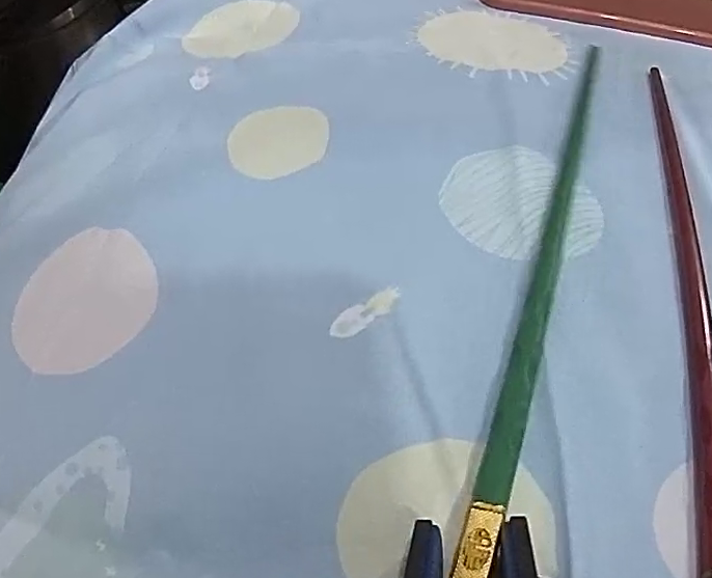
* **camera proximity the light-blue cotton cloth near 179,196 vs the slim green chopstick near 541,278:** The slim green chopstick
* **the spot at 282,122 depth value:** 211 mm
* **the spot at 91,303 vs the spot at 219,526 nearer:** The spot at 219,526
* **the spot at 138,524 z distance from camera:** 126 mm
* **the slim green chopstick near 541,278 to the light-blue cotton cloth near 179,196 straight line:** 110 mm
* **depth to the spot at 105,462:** 136 mm
